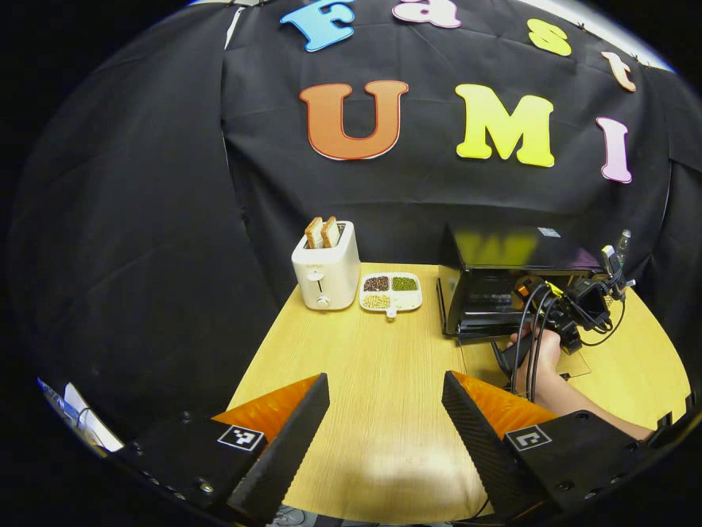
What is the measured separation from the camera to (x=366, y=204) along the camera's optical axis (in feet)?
2.536

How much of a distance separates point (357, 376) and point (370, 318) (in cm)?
17.6

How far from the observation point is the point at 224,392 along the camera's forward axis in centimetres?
75.7

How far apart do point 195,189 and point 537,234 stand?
0.920 metres

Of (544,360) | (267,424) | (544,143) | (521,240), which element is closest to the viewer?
(267,424)

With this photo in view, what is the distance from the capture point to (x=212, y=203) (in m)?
0.669

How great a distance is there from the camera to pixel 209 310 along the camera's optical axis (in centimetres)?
71.5

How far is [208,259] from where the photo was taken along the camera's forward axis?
2.276 feet

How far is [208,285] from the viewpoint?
0.706 metres

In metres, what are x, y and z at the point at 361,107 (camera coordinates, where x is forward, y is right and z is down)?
(0.623, 0.009, -0.522)

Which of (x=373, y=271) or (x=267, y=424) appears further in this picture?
(x=373, y=271)

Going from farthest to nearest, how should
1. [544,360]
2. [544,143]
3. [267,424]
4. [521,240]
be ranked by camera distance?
[544,143]
[521,240]
[544,360]
[267,424]

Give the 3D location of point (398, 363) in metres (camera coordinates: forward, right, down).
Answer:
(0.450, 0.087, 0.219)

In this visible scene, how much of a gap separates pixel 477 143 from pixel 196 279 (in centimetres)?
96.8

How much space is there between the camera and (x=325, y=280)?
54.0 cm

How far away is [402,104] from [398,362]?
771mm

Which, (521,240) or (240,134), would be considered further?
(240,134)

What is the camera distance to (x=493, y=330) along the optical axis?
1.501 feet

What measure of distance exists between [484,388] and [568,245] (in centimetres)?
55.4

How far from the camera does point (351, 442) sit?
1.006 ft

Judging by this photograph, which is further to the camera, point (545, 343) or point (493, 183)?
point (493, 183)

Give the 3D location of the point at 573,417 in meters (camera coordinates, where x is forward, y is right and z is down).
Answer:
(0.052, 0.084, 0.071)

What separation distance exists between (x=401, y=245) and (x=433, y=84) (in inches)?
24.26
